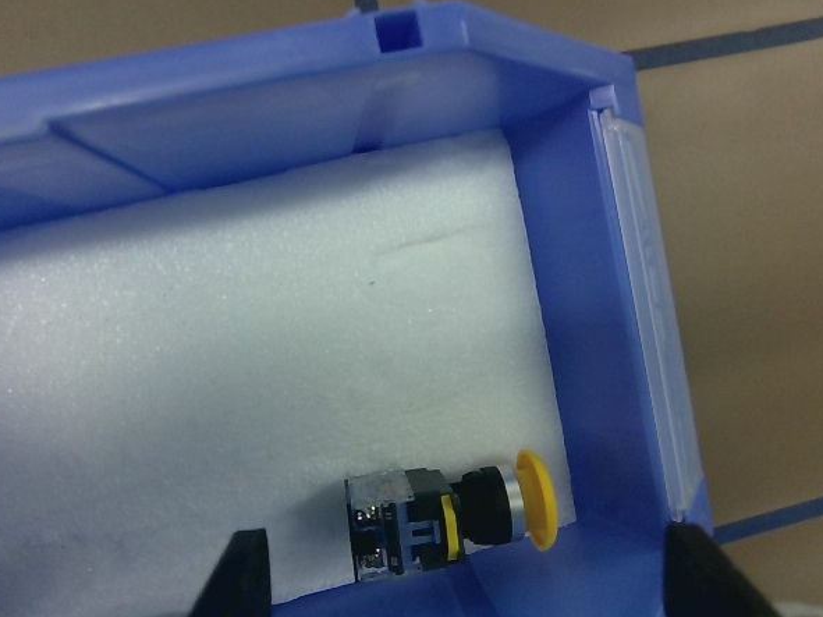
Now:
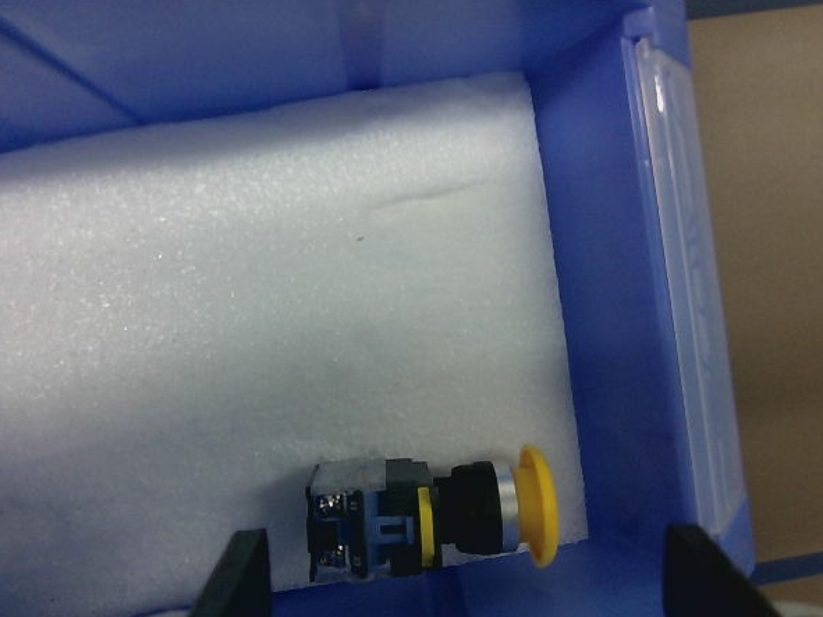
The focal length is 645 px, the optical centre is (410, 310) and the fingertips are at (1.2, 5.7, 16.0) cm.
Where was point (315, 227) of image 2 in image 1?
[332, 275]
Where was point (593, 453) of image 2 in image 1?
[578, 449]
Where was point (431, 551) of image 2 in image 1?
[456, 547]
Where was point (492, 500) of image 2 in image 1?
[501, 499]
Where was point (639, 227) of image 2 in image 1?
[610, 264]
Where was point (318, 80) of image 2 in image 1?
[330, 148]
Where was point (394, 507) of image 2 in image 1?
[423, 514]
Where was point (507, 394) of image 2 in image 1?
[503, 406]
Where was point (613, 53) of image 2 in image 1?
[581, 121]
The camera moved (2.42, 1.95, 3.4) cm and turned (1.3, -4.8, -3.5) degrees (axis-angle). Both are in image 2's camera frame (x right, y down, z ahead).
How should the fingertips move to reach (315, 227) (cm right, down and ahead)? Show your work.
Match in image 1: (332, 275)
Lens distortion: small
Corrected for the turn = (332, 275) rotated by (-1.3, 4.8, 3.5) degrees = (388, 287)
Disparity in x = 388 - 315 = 73 px
Pixels from centre = 388 - 410 = -22 px
Depth = (focal length * move right - pixels from centre * move ahead) / disparity = (645 * 2.42 - (-22) * 3.4) / 73 = (1560.9 - (-74.8)) / 73 = 1635.7 / 73 = 22.4 cm
Right of the camera = (x - centre x) * depth / focal length = (315 - 410) * 22.4 / 645 = -3.3 cm
Down from the camera = (y - centre y) * depth / focal length = (227 - 310) * 22.4 / 645 = -2.9 cm
Offset = (right, down, depth) - fingertips = (-3.3, -2.9, 22.4) - (1.2, 5.7, 16.0) = (-4.5, -8.6, 6.4) cm
Would the fingertips close on that exact spot? no
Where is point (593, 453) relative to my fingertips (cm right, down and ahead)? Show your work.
Match in image 1: (578, 449)
Lens distortion: small
Corrected for the turn = (578, 449) rotated by (-1.3, 4.8, 3.5) degrees = (629, 480)
Disparity in x = 629 - 593 = 36 px
Pixels from centre = 629 - 410 = 219 px
Depth = (focal length * move right - pixels from centre * move ahead) / disparity = (645 * 2.42 - 219 * 3.4) / 36 = (1560.9 - 744.6) / 36 = 816.3 / 36 = 22.7 cm
Right of the camera = (x - centre x) * depth / focal length = (593 - 410) * 22.7 / 645 = 6.4 cm
Down from the camera = (y - centre y) * depth / focal length = (453 - 310) * 22.7 / 645 = 5.0 cm
Offset = (right, down, depth) - fingertips = (6.4, 5.0, 22.7) - (1.2, 5.7, 16.0) = (5.2, -0.7, 6.7) cm
Would the fingertips close on that exact spot? no
